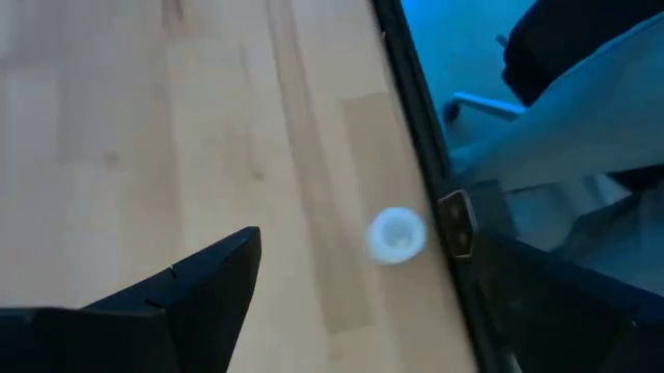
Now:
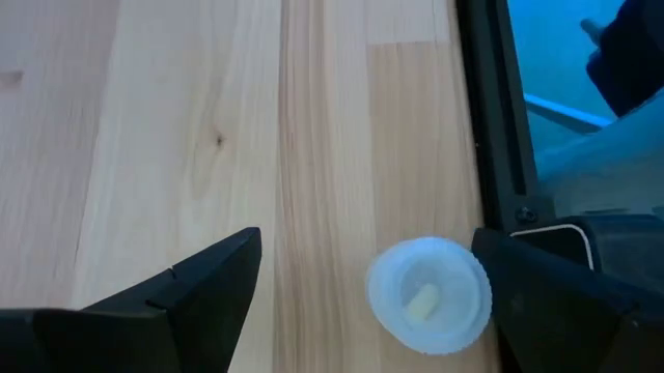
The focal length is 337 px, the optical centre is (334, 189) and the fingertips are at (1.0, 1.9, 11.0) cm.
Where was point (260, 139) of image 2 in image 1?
[284, 170]
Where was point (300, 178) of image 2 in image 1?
[313, 190]
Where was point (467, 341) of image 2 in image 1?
[417, 249]
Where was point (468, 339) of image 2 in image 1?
[417, 249]
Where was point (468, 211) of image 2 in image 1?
[415, 190]
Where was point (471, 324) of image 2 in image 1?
[419, 243]
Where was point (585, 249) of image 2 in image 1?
[466, 201]
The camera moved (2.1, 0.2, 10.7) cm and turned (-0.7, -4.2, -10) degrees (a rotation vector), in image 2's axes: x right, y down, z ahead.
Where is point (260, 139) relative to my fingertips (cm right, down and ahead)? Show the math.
Same point in image 1: (284, 170)
Lens distortion: small
Without the rotation = (284, 170) rotated by (0.7, 4.2, 10) degrees = (313, 160)
Shift in x = 313 - 260 = 53 px
Pixels from centre = 313 - 334 = -21 px
Depth = (focal length * move right - pixels from centre * move ahead) / shift = (337 * 2.1 - (-21) * 10.7) / 53 = (707.7 - (-224.7)) / 53 = 932.4 / 53 = 17.6 cm
Right of the camera = (x - centre x) * depth / focal length = (260 - 334) * 17.6 / 337 = -3.9 cm
Down from the camera = (y - centre y) * depth / focal length = (139 - 189) * 17.6 / 337 = -2.6 cm
Offset = (right, down, depth) - fingertips = (-3.9, -2.6, 17.6) - (1.0, 1.9, 11.0) = (-4.9, -4.5, 6.6) cm
Between the fingers? no
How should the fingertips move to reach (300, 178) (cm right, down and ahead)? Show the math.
Same point in image 1: (313, 190)
Lens distortion: small
Without the rotation = (313, 190) rotated by (0.7, 4.2, 10) degrees = (338, 184)
Shift in x = 338 - 300 = 38 px
Pixels from centre = 338 - 334 = 4 px
Depth = (focal length * move right - pixels from centre * move ahead) / shift = (337 * 2.1 - 4 * 10.7) / 38 = (707.7 - 42.8) / 38 = 664.9 / 38 = 17.5 cm
Right of the camera = (x - centre x) * depth / focal length = (300 - 334) * 17.5 / 337 = -1.8 cm
Down from the camera = (y - centre y) * depth / focal length = (178 - 189) * 17.5 / 337 = -0.6 cm
Offset = (right, down, depth) - fingertips = (-1.8, -0.6, 17.5) - (1.0, 1.9, 11.0) = (-2.8, -2.5, 6.5) cm
Between the fingers? no
